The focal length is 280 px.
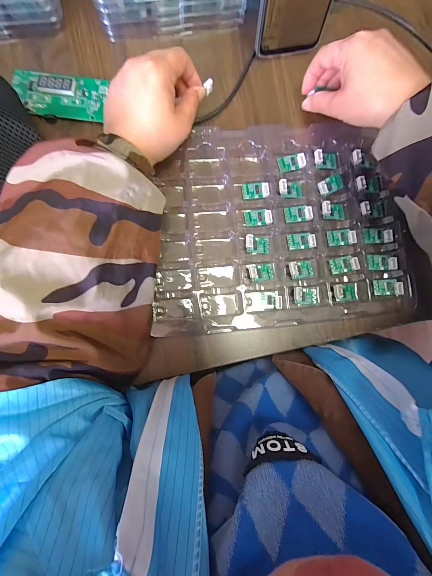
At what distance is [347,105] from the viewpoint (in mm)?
254

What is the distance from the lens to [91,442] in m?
0.171

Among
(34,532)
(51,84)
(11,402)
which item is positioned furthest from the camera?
(51,84)

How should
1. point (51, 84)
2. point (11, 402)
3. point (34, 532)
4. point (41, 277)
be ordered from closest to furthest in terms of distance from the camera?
point (34, 532) → point (11, 402) → point (41, 277) → point (51, 84)

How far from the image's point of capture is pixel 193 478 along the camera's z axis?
0.531 ft

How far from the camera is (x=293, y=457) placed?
166mm

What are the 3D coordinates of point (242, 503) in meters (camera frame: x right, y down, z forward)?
(0.014, 0.114, 0.148)

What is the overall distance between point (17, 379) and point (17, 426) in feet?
0.100

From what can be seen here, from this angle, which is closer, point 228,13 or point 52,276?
point 52,276

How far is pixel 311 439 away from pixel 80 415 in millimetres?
161

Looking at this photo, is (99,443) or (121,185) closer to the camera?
(99,443)

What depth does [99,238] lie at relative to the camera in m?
0.214

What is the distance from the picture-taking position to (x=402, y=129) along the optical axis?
22.2 centimetres

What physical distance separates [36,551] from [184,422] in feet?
0.309

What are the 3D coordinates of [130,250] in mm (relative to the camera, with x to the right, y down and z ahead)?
(-70, -31, 230)

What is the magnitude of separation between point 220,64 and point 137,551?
42.0 cm

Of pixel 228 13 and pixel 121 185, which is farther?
pixel 228 13

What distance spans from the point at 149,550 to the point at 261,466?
2.73 inches

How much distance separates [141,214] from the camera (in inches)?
9.23

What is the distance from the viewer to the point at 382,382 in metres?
0.209

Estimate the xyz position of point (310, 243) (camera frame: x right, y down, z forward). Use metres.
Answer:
(0.101, -0.048, 0.300)

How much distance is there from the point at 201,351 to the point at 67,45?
355 millimetres

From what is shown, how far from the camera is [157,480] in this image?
157 millimetres
